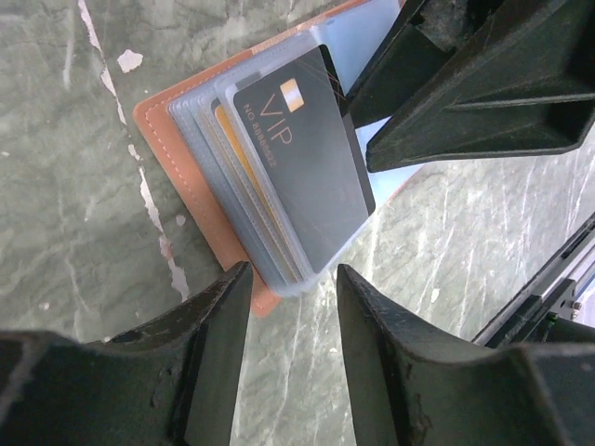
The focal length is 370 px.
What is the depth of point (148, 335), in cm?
7.5
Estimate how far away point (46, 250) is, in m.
0.120
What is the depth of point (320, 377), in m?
0.210
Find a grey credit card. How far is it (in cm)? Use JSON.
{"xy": [292, 111], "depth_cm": 14.4}
